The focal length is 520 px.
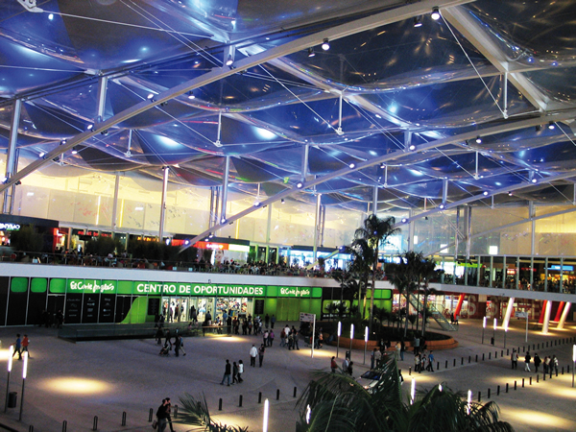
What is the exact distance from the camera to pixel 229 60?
17359 millimetres

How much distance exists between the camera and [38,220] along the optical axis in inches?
1267

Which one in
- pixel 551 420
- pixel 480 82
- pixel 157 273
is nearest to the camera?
pixel 551 420

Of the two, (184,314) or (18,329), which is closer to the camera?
(18,329)

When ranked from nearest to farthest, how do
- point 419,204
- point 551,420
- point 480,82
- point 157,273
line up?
point 551,420 < point 480,82 < point 157,273 < point 419,204

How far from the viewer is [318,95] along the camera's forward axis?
23.2 metres

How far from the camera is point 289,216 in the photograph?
58.2m

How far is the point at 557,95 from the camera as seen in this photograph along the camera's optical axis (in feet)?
70.4

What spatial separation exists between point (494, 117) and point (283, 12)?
12.2m

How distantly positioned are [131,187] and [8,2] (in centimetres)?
3199

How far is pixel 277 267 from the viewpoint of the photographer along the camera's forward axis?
42188 mm

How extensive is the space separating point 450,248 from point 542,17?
4549 cm

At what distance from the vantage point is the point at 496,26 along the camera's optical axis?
1576 centimetres

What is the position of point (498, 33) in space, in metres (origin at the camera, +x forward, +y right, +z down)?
(16.19, 6.52, -5.66)

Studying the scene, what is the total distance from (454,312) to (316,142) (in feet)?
109

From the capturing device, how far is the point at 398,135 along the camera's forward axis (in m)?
32.4

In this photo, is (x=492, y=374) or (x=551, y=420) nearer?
(x=551, y=420)

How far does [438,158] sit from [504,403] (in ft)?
74.0

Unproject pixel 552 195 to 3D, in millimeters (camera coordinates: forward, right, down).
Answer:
(47656, 24090, -1880)

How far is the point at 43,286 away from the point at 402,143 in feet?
75.0

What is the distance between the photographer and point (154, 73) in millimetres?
21938

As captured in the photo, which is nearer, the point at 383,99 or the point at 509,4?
the point at 509,4

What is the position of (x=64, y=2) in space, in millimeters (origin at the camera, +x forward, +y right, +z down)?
(15641, -6672, -6385)
